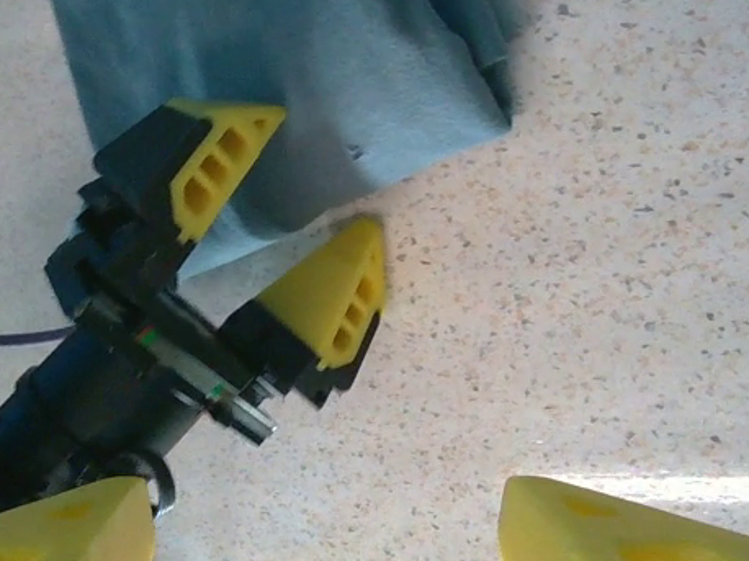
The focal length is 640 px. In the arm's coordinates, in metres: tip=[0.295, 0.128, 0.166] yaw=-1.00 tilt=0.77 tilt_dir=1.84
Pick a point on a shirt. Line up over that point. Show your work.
Shirt: pixel (280, 20)
Going straight down, the gripper lands at: (651, 286)
Offset right in the picture: about -0.119 m
Offset up in the picture: about 0.086 m
Picture right, in the arm's axes = (cos(yaw), sin(yaw)) = (cos(-1.00), sin(-1.00)) = (0.540, -0.841)
Picture up, in the arm's axes = (-sin(yaw), cos(yaw)) = (0.841, 0.540)
Move = offset right * picture right + offset up * picture up = -0.119 * (0.540, -0.841) + 0.086 * (0.841, 0.540) = (0.008, 0.147) m
New position = tip + move = (0.295, 0.128) + (0.008, 0.147) = (0.303, 0.275) m
Length of the move = sqrt(0.008^2 + 0.147^2) = 0.147 m
Lined up before the move (within 0.02 m)? 0.147 >= 0.02, so no
